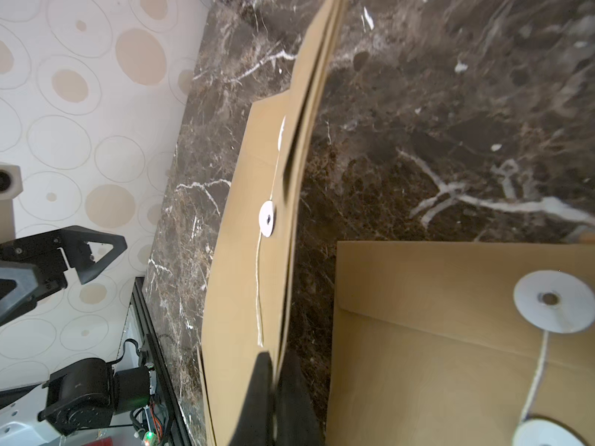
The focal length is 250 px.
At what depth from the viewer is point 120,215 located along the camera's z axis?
596mm

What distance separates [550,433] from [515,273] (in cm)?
6.4

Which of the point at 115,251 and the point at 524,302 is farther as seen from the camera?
the point at 115,251

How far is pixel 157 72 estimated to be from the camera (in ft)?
1.856

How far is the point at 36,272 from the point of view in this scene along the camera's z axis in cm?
17.4

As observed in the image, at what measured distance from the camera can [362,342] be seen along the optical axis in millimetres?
183

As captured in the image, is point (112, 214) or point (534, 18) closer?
point (534, 18)

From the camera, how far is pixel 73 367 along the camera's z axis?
0.363 meters

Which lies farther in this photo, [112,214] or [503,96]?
[112,214]

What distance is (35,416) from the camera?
0.310 m

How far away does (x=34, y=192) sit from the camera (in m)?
0.480

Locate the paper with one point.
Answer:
(248, 232)

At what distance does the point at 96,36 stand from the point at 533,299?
74.9cm

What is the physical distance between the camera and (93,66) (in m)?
0.489

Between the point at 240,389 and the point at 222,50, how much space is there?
50.1cm

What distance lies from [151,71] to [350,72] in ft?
1.807

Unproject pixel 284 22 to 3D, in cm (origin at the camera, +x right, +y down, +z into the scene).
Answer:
(-1.9, -24.1, 32.0)

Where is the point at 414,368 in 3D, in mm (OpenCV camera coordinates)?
(70, 82, 158)
